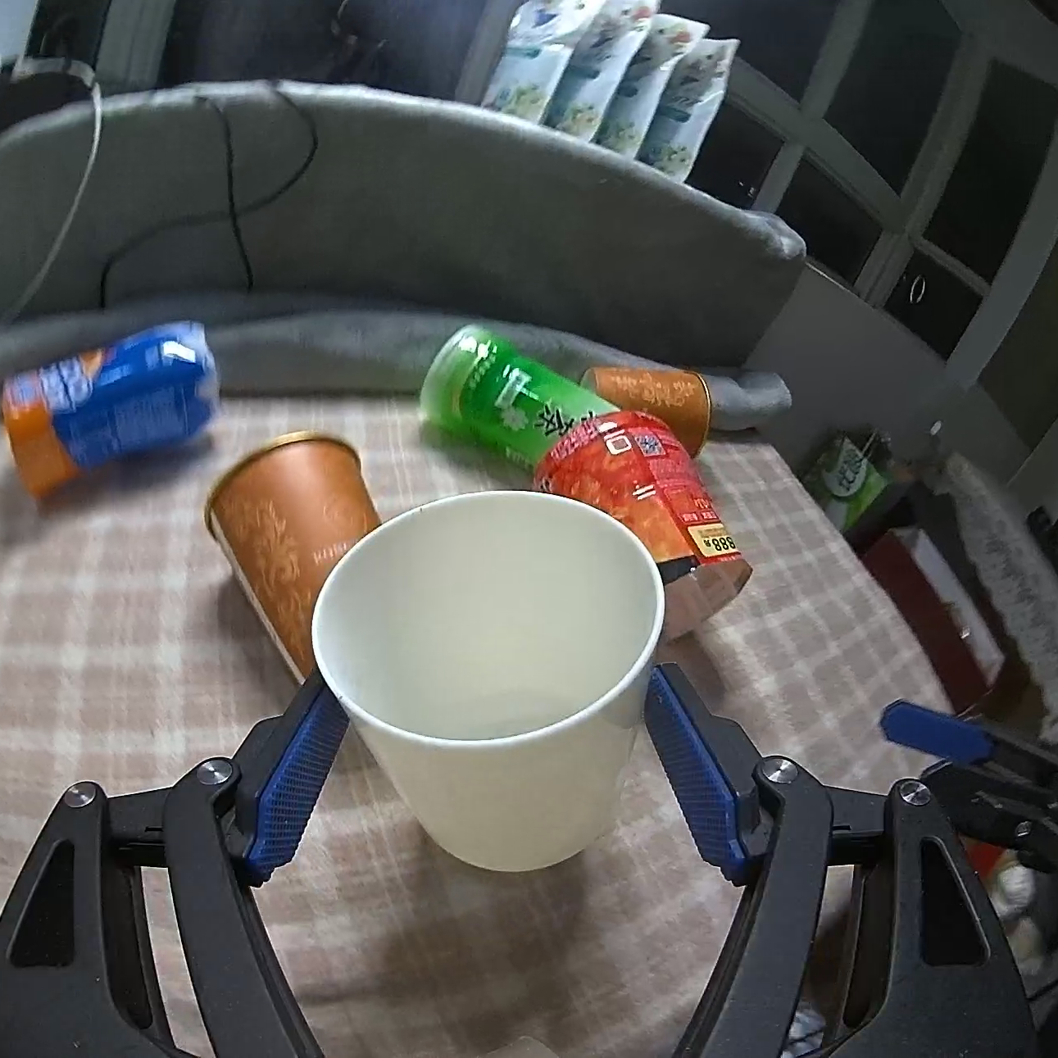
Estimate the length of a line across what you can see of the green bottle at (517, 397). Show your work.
Actual span: about 5.8 cm
Edge pixels: (488, 445), (538, 363)
Span in pixels = sqrt((538 - 488)^2 + (445 - 363)^2) = 96 px
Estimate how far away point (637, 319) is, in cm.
40.4
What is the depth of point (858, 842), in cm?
5.5
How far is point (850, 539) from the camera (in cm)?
65.5
